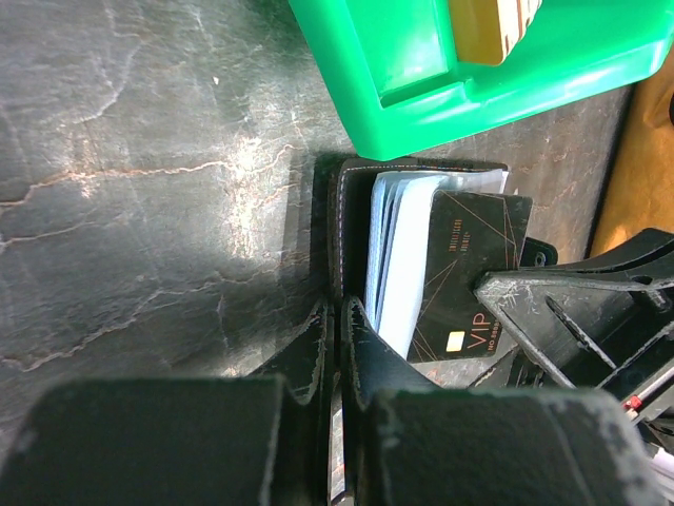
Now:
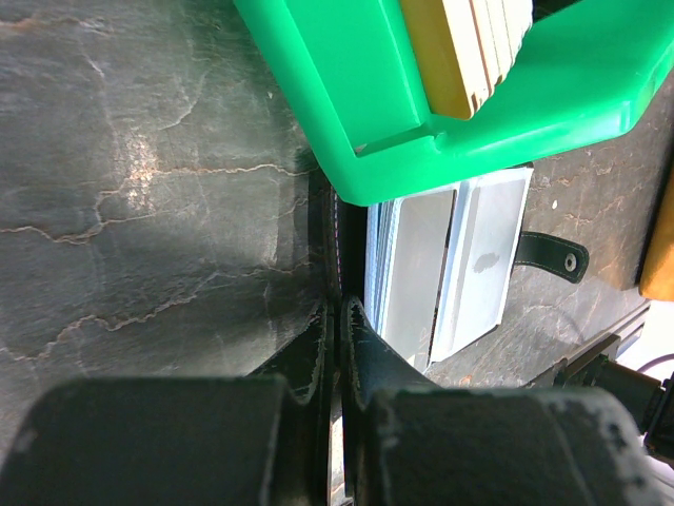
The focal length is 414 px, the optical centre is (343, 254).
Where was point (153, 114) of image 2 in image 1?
[65, 103]
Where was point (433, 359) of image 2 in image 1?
hidden
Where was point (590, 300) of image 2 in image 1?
hidden
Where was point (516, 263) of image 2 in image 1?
hidden
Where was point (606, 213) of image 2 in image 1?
[561, 199]
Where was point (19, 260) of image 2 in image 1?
out of view
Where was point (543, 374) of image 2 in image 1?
[503, 358]
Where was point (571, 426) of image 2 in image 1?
on the gripper
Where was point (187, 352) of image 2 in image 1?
hidden
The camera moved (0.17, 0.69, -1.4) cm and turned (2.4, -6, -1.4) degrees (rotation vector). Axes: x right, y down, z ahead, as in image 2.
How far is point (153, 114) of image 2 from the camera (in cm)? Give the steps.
In image 1: (65, 103)
Lens distortion: small
With the camera's turn undone = (65, 103) rotated by (-2.4, 6, 1.4) degrees = (130, 125)
Parallax in x = 130 - 153 = -23 px
Pixels from centre = 130 - 343 = -213 px
Depth = (focal length * move right - pixels from centre * move ahead) / parallax = (414 * 0.17 - (-213) * (-1.4)) / (-23) = (70.38 - 298.2) / (-23) = -227.82 / (-23) = 9.9 cm
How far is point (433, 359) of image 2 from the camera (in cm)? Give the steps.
In image 1: hidden, so can't triangulate
Depth ~ 19.9 cm
